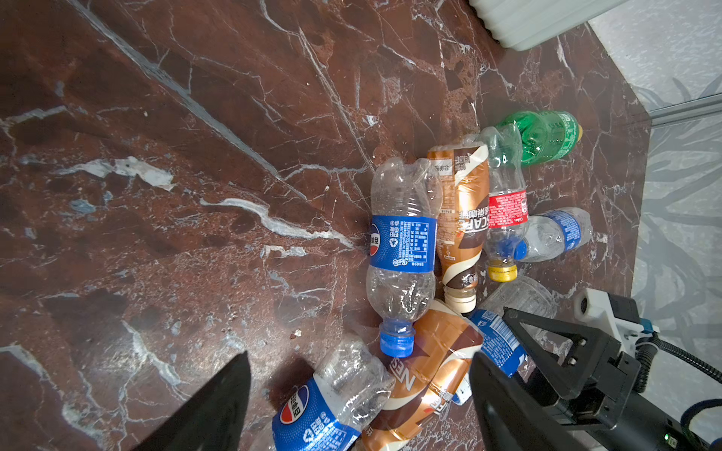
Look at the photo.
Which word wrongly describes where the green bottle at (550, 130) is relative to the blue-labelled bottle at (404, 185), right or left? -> left
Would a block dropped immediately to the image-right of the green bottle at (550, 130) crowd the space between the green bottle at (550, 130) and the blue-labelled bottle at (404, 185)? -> no
